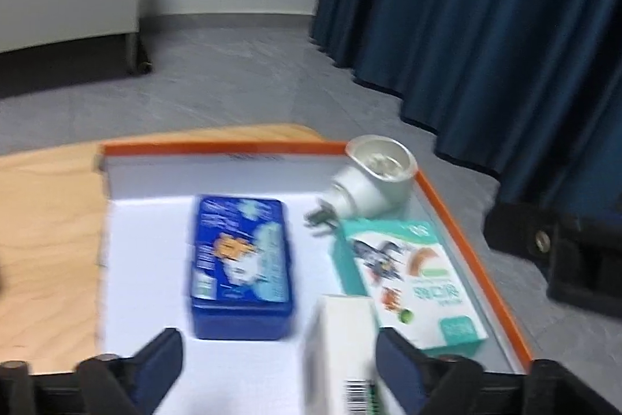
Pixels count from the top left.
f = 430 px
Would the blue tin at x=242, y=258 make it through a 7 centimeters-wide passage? yes
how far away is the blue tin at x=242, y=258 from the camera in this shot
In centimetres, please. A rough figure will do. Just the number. 24
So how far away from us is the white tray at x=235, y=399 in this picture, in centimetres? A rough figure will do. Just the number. 22
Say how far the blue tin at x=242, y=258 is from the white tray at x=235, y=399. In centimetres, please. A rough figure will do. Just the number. 8
